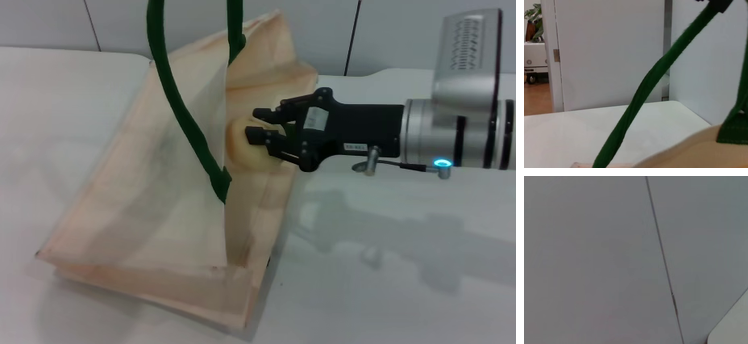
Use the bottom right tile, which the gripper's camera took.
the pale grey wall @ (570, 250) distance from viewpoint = 324 millimeters
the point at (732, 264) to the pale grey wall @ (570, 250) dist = 385 millimeters
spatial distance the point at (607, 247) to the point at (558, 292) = 75 millimeters
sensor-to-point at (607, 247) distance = 360 millimeters
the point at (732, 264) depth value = 611 millimeters
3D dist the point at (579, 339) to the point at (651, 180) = 208 millimeters
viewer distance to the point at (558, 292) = 328 millimeters
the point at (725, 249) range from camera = 570 millimeters
